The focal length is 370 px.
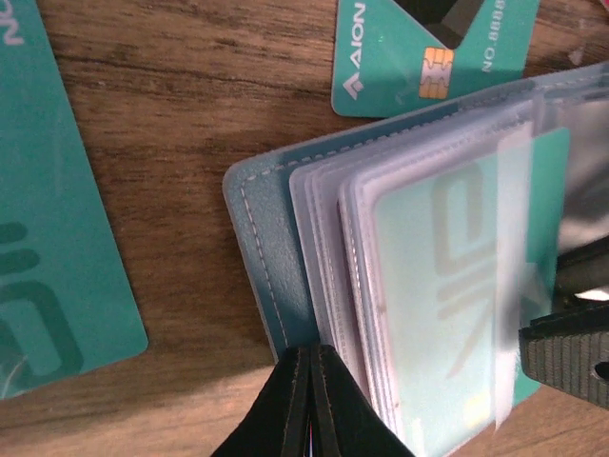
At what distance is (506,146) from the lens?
0.08 m

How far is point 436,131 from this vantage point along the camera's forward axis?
0.08 meters

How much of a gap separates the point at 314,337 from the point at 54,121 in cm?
6.9

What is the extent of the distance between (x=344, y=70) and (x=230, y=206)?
3.8 centimetres

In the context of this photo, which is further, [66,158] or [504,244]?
[504,244]

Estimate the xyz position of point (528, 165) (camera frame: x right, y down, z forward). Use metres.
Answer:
(0.050, -0.015, 0.083)

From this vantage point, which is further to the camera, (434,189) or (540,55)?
(540,55)

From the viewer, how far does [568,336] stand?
0.280 feet

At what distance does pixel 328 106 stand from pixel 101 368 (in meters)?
0.08

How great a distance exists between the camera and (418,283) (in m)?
0.08

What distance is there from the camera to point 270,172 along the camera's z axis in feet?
0.24

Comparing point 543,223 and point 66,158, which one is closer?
point 66,158

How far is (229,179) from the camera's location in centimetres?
7.3

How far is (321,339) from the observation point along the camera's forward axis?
8.9cm

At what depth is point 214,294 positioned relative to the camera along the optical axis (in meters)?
0.09

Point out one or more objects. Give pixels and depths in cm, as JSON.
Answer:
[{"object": "card holder", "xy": [267, 249], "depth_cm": 7.9}]

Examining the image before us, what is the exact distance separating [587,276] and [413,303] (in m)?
0.06

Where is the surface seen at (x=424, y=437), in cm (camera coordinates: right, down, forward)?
(3.2, 5.7, 10.2)
